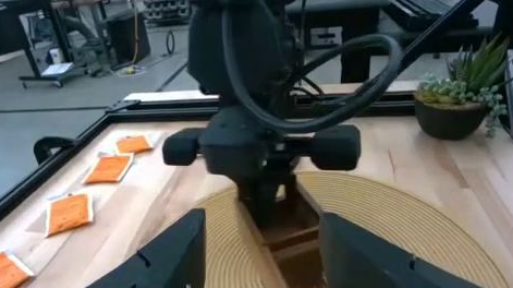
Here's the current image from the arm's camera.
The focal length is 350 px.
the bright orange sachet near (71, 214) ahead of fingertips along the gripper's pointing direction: 33.3 cm
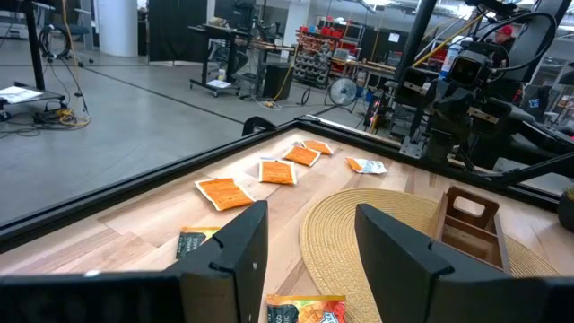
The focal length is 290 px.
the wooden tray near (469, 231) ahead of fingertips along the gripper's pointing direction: 18.9 cm
